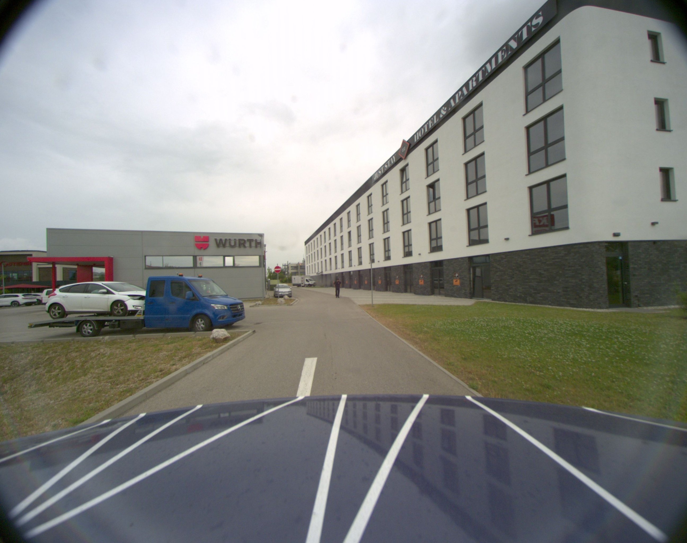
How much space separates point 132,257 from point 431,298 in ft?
84.1

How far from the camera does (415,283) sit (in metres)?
22.2

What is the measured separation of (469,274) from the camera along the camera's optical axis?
16.4 m

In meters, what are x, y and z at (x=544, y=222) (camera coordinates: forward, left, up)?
(12.37, -10.23, 2.68)

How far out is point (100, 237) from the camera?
20.4 meters

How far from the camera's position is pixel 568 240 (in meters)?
10.9

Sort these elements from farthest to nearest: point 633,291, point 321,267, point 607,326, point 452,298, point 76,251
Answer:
point 321,267 → point 76,251 → point 452,298 → point 633,291 → point 607,326

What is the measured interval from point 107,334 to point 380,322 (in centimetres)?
1187

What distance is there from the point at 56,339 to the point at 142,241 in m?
14.0

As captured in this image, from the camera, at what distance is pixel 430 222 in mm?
19988

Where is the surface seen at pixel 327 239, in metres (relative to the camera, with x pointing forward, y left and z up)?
(53.52, 3.93, 7.73)

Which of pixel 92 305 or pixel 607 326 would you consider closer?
pixel 607 326

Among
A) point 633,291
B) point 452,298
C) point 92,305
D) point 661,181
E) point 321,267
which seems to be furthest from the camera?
point 321,267

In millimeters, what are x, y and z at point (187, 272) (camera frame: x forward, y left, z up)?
(22302, 14562, 200)

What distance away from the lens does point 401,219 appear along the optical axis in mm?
24304

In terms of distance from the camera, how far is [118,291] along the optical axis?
1090 cm

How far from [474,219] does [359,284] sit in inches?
837

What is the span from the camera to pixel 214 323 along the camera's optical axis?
890 centimetres

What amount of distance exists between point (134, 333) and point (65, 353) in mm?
2770

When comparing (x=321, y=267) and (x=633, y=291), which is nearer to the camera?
(x=633, y=291)

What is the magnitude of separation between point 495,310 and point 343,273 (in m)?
33.1

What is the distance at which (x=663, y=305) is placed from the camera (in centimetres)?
1056

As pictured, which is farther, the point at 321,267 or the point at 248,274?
the point at 321,267
